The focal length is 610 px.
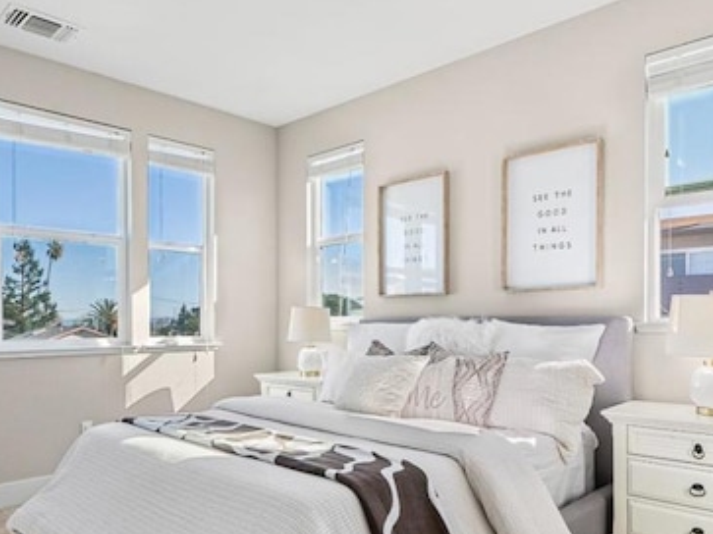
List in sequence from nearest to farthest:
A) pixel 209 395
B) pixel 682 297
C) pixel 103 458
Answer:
pixel 103 458
pixel 682 297
pixel 209 395

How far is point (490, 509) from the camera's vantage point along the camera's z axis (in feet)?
6.53

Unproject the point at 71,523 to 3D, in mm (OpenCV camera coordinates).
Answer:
(-1100, 990, 2173)

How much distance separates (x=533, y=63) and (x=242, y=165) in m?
2.32

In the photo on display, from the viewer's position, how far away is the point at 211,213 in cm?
476

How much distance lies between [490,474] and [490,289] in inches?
76.7

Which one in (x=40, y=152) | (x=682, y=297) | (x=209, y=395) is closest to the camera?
(x=682, y=297)

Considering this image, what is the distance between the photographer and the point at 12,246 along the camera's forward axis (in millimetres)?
3665

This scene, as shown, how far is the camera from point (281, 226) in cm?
514

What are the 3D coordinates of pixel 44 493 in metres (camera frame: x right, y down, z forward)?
(-1.34, 0.97, 2.41)

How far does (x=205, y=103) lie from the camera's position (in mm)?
4641

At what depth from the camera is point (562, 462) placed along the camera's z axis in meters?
2.64

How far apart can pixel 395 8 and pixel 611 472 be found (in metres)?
2.62

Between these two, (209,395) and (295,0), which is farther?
(209,395)

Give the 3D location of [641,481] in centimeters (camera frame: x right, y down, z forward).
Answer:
(124, 95, 273)

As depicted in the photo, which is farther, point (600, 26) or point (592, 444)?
point (600, 26)

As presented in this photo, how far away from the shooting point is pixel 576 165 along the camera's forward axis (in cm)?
353

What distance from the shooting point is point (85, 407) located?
3829 millimetres

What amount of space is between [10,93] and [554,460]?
12.0ft

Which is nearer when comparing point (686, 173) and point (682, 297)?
point (682, 297)

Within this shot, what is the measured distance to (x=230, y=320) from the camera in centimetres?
479

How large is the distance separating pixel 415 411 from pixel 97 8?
2.70m

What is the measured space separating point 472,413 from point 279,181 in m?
2.98
